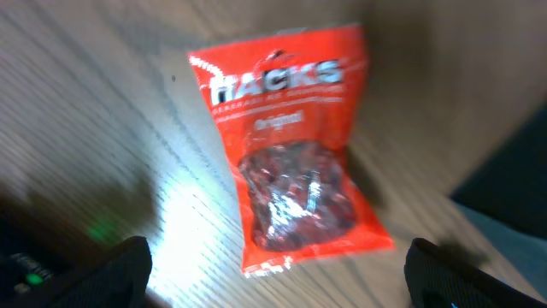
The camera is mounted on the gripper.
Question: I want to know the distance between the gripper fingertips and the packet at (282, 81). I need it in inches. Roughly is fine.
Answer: 4 inches.

